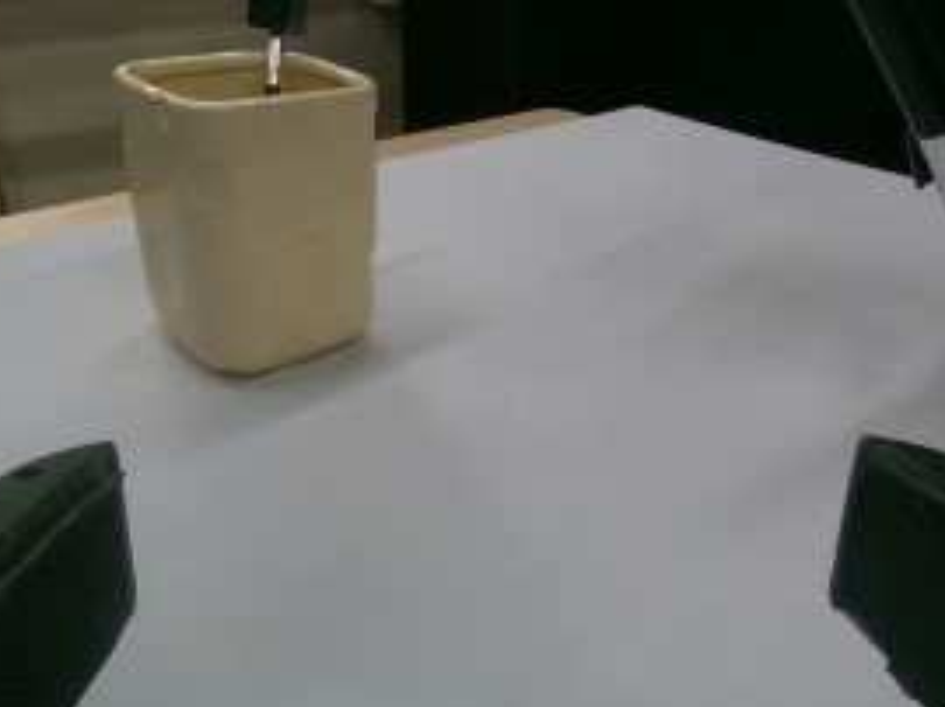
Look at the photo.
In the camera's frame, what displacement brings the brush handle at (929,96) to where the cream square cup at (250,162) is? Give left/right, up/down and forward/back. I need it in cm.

22.3 centimeters to the left, 1.8 centimeters down, 1.4 centimeters forward.

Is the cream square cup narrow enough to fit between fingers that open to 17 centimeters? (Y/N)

Y.

